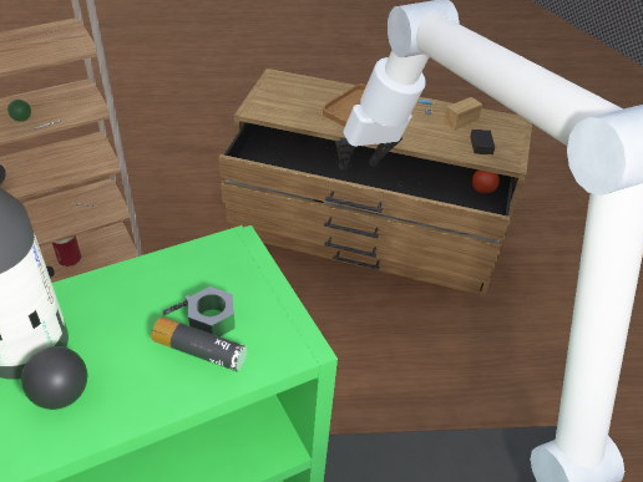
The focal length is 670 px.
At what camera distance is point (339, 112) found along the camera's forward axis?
195.5cm

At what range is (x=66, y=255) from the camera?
2071mm

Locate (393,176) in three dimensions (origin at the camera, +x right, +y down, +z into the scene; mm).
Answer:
(201, -182, 1904)

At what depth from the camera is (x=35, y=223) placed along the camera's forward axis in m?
1.981

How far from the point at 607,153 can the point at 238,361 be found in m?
0.308

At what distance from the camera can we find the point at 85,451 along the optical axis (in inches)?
15.98

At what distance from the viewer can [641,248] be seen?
0.549 metres

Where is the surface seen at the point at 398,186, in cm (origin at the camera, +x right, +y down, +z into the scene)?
(21.1, -15.1, 187.2)

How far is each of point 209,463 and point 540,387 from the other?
5.004 ft

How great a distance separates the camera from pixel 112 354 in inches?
18.09

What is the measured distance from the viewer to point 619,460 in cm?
66.7

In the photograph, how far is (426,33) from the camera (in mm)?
772
